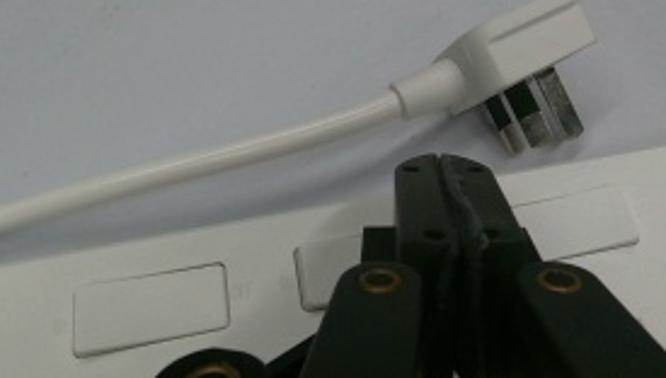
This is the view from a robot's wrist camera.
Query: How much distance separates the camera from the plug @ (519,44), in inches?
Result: Roughly 4.7 inches.
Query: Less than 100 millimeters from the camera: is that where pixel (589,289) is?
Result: Yes.
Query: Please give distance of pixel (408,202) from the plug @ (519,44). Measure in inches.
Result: Roughly 2.2 inches.
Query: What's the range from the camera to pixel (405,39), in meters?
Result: Roughly 0.165 meters.
